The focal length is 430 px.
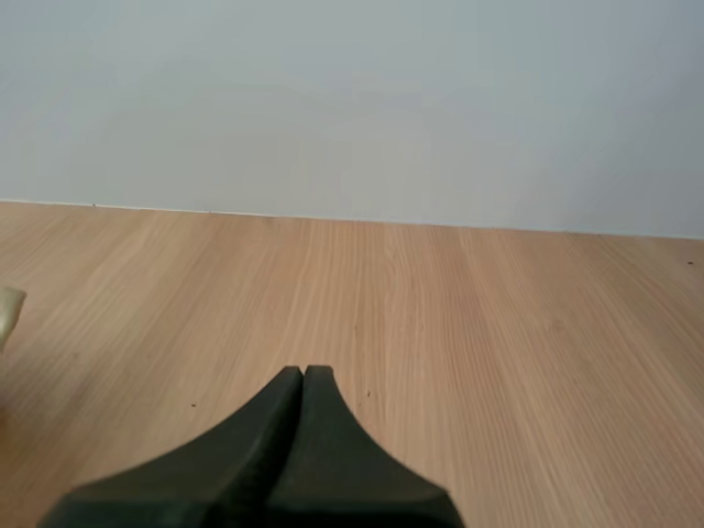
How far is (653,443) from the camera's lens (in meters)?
0.260

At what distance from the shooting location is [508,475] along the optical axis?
9.43 inches

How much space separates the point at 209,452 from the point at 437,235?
0.421 m

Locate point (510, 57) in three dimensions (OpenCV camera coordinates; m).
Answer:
(0.144, -0.194, 0.390)

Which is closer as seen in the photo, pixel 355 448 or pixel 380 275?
pixel 355 448

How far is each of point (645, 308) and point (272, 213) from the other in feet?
1.255

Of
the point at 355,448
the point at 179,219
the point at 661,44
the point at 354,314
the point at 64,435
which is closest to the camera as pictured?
the point at 355,448

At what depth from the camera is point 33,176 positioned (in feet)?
1.556

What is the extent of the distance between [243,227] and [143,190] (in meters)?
0.125

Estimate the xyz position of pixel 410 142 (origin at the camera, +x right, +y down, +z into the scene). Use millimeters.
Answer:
(58, -129, 437)

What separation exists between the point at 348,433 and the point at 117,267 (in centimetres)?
38.3

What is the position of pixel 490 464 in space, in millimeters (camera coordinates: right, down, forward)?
(78, 114, 245)

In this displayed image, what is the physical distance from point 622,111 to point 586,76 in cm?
5.3

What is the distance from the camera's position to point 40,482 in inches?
8.84

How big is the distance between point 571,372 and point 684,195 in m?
0.296

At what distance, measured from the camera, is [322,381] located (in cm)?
10.7

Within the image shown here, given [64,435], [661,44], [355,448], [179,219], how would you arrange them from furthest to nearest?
[179,219] > [661,44] > [64,435] > [355,448]

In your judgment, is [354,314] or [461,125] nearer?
[354,314]

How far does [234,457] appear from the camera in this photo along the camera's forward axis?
0.064 metres

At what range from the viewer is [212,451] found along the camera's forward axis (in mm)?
65

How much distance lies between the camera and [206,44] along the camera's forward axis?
39.3 centimetres

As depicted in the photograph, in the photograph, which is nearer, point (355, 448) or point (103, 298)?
point (355, 448)

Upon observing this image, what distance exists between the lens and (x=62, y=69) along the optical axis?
1.342 ft
